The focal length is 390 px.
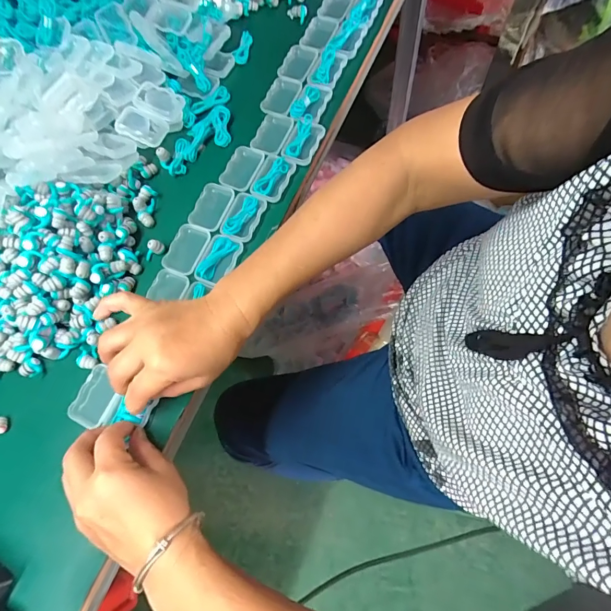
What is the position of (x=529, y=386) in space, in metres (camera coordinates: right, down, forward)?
(0.152, 0.055, 0.260)

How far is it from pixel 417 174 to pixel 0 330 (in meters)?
0.423

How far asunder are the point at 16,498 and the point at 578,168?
0.517 meters

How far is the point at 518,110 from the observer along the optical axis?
0.802ft

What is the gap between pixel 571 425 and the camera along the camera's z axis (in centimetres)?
22.6

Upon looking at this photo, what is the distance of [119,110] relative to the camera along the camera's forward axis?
0.472 metres

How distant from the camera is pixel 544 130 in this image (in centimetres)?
23.8

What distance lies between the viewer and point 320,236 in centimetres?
32.3

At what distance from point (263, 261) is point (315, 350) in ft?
2.034

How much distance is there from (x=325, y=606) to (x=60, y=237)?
0.978 m

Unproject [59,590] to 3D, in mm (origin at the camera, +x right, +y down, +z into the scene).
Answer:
(-206, 239, 323)

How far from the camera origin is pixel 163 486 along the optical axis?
287 mm

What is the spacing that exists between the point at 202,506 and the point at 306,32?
1084 millimetres

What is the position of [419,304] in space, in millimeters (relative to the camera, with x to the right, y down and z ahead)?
(132, -1, 447)

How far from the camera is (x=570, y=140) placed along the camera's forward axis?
23.1 centimetres

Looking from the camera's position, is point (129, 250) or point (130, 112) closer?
point (129, 250)

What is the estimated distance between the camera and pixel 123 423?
0.337 m

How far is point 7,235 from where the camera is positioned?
14.61 inches

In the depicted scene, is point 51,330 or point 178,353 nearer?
point 178,353

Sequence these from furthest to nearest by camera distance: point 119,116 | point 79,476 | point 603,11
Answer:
1. point 603,11
2. point 119,116
3. point 79,476

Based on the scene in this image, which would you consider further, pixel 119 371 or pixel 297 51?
pixel 297 51

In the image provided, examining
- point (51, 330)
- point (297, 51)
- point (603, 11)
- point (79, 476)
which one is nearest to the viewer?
point (79, 476)

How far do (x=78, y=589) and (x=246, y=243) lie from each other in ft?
1.122
